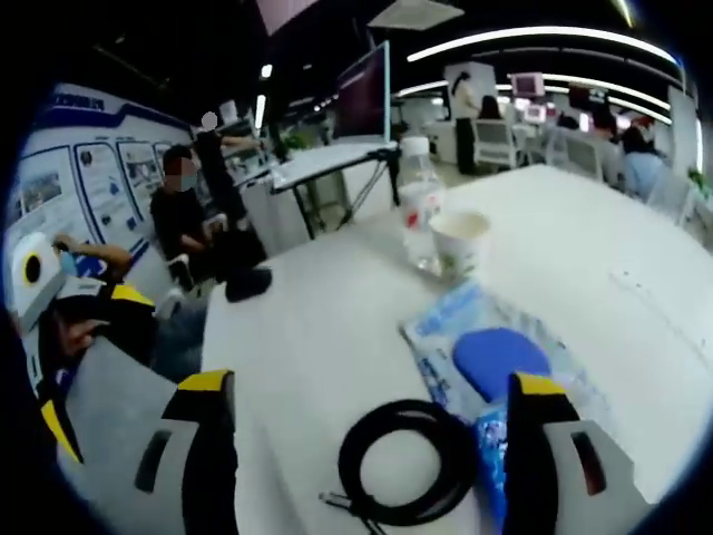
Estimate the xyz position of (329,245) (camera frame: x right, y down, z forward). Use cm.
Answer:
(-7.3, -5.1, 45.2)

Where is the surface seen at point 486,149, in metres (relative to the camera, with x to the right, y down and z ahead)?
(1.291, -1.324, 2.086)

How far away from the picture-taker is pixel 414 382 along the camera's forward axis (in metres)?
0.200

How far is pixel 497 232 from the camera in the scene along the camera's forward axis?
0.371 meters

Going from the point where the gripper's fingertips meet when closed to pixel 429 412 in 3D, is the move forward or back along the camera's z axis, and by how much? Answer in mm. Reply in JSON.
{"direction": "forward", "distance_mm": 38}

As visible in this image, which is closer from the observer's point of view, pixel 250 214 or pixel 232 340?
pixel 232 340

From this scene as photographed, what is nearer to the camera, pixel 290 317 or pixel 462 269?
pixel 462 269

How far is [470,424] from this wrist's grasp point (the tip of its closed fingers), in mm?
102

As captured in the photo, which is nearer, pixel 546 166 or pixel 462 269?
pixel 462 269

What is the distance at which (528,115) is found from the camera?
2074mm

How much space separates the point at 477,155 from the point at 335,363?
2.735 metres

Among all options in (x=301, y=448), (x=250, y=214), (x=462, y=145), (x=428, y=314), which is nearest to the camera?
(x=301, y=448)

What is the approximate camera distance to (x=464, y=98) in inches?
90.15

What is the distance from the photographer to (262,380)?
23.0cm

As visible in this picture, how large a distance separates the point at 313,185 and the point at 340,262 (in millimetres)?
2308

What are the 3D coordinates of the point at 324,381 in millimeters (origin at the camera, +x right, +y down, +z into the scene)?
(-43, 111, 219)

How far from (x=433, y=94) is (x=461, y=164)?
2.162m

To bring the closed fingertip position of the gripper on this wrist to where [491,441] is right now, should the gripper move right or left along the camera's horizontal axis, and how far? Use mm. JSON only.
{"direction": "right", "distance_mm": 77}

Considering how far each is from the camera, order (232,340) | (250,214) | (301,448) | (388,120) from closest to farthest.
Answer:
(301,448), (232,340), (388,120), (250,214)

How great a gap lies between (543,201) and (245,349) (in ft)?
2.198

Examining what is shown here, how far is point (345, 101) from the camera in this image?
56.5 cm

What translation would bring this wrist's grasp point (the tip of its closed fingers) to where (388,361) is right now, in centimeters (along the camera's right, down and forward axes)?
(1.0, 3.5, 9.8)

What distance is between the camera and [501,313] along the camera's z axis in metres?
0.223

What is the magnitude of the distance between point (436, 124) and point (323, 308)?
4.432 meters

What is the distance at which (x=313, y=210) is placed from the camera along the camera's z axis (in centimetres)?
255.5

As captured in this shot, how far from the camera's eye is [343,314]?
11.53 inches

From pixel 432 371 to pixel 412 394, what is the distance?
2.8cm
